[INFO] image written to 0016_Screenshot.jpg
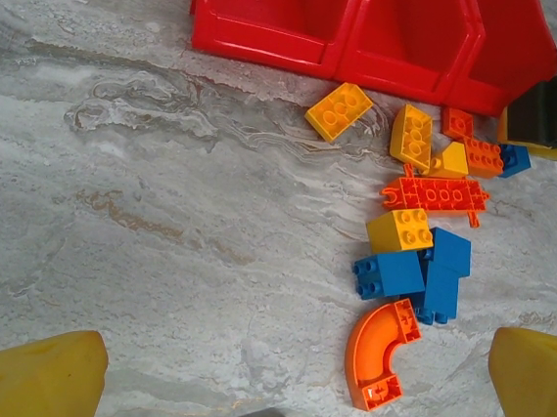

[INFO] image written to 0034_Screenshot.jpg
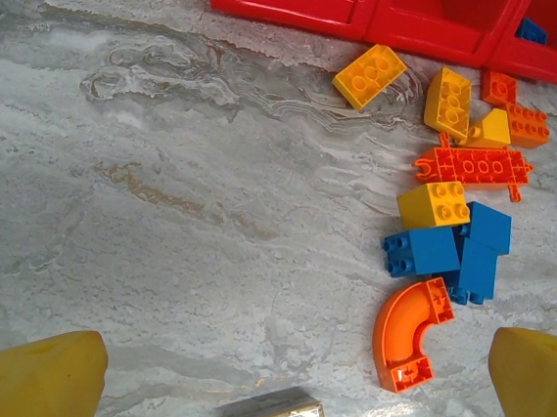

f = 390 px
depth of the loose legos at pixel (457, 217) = 27.1 cm
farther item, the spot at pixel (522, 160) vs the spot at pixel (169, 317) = the spot at pixel (522, 160)
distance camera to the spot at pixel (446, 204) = 27.2 cm
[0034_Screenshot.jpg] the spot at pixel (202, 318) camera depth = 24.1 cm
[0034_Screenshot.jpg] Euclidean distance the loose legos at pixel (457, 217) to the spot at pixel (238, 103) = 18.0 cm
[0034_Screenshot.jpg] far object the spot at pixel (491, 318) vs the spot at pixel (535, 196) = the spot at pixel (535, 196)
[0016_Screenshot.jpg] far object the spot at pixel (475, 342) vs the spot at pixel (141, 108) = the spot at pixel (475, 342)
